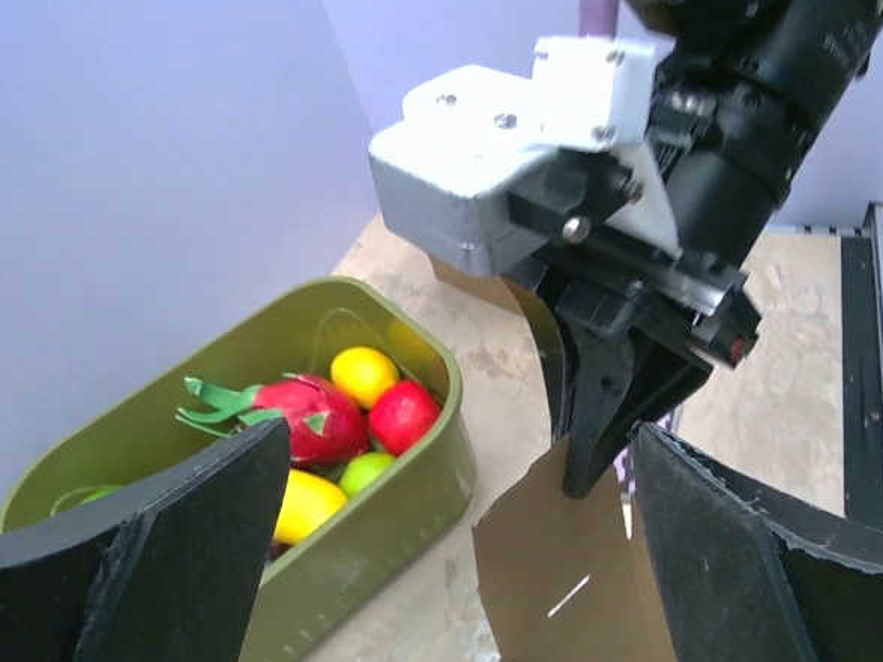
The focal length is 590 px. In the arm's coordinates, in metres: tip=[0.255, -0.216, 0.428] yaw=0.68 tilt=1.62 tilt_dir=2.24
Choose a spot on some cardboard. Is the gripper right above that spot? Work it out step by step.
Cardboard: pixel (565, 575)
Where the gripper would land: (564, 659)
Gap right in the picture ≈ 0.008 m
Gap up in the picture ≈ 0.024 m
Picture right, in the arm's axes = (cos(yaw), sin(yaw)) = (cos(0.68), sin(0.68)) = (0.778, 0.629)
Picture up, in the arm's axes = (-sin(yaw), cos(yaw)) = (-0.629, 0.778)
Move = gap right × picture right + gap up × picture up = 0.008 × (0.778, 0.629) + 0.024 × (-0.629, 0.778) = (-0.009, 0.024) m
New position = tip + move = (0.255, -0.216) + (-0.009, 0.024) = (0.246, -0.192) m
Distance to move = √((-0.009)² + 0.024²) = 0.026 m
Lined up (within 0.02 m)? 0.026 ≥ 0.02, so no
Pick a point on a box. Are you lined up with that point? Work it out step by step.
Box: pixel (322, 580)
Where the gripper would land: (564, 659)
Gap right in the picture ≈ -0.198 m
Gap up in the picture ≈ 0.101 m
Picture right, in the arm's axes = (cos(yaw), sin(yaw)) = (cos(0.68), sin(0.68)) = (0.778, 0.629)
Picture up, in the arm's axes = (-sin(yaw), cos(yaw)) = (-0.629, 0.778)
Move = gap right × picture right + gap up × picture up = -0.198 × (0.778, 0.629) + 0.101 × (-0.629, 0.778) = (-0.218, -0.046) m
New position = tip + move = (0.255, -0.216) + (-0.218, -0.046) = (0.037, -0.262) m
Distance to move = √((-0.218)² + (-0.046)²) = 0.223 m
Lined up (within 0.02 m)? 0.223 ≥ 0.02, so no
